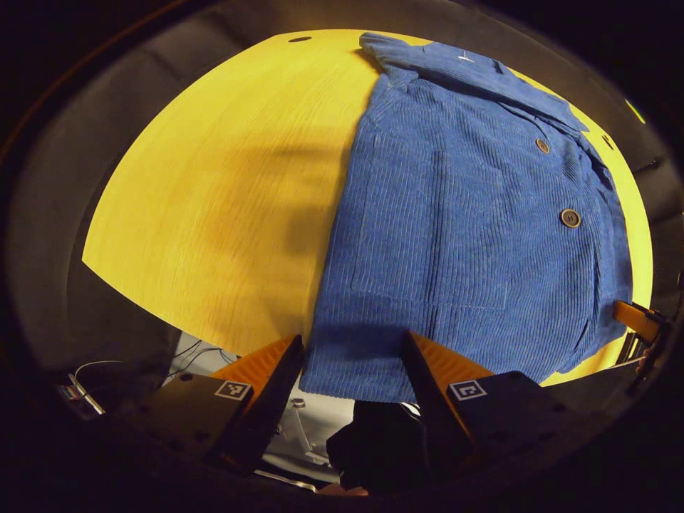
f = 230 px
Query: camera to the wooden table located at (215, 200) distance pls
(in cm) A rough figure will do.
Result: I'd say 17cm.
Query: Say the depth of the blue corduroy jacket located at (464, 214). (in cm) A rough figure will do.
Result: It's roughly 15cm from the lens.
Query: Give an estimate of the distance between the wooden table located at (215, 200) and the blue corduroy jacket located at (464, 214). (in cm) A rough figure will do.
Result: Around 20cm.
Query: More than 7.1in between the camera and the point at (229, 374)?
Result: no
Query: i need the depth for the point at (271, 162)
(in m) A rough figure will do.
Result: Approximately 0.18m.
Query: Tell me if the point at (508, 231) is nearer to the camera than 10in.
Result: yes
